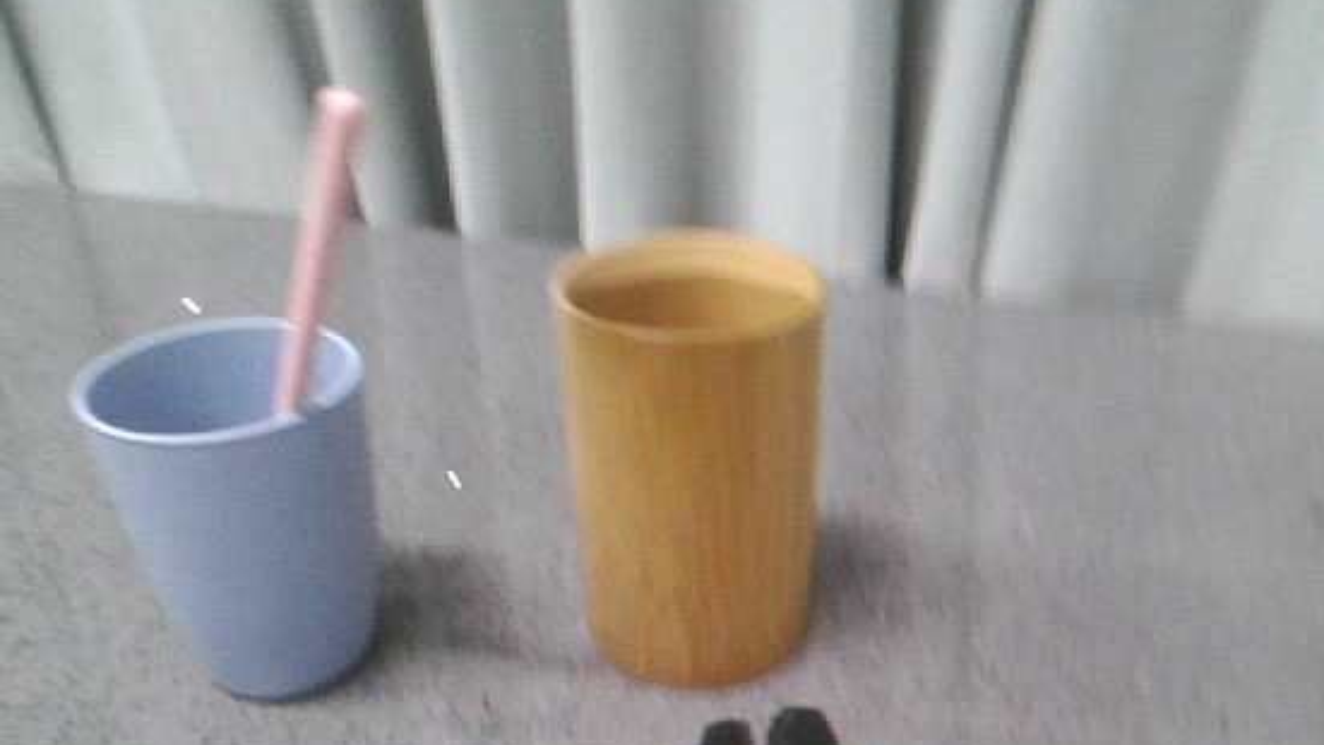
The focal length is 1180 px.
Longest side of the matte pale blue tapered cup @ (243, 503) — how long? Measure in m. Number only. 0.120
